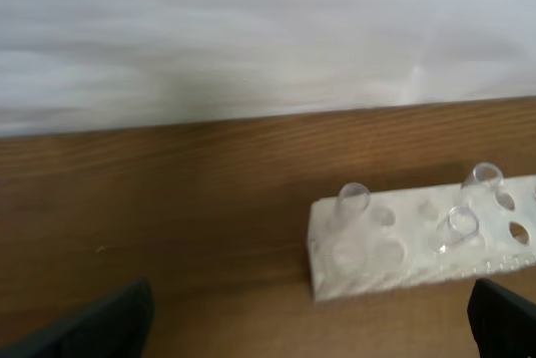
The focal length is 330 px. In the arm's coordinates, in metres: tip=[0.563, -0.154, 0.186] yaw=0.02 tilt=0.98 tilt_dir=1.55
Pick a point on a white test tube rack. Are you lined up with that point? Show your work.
White test tube rack: pixel (447, 247)
Where the gripper would land, going straight down: (297, 337)
Gap right in the picture ≈ 0.093 m
Gap up in the picture ≈ 0.051 m
Picture right, in the arm's axes = (cos(yaw), sin(yaw)) = (cos(0.02), sin(0.02)) = (1.000, 0.020)
Picture up, in the arm's axes = (-sin(yaw), cos(yaw)) = (-0.020, 1.000)
Move = gap right * picture right + gap up * picture up = 0.093 * (1.000, 0.020) + 0.051 * (-0.020, 1.000) = (0.092, 0.053) m
Target = tip + move = (0.563, -0.154) + (0.092, 0.053) = (0.655, -0.101) m
Length of the move = sqrt(0.092^2 + 0.053^2) = 0.106 m
Lined up (within 0.02 m)? 0.106 >= 0.02, so no
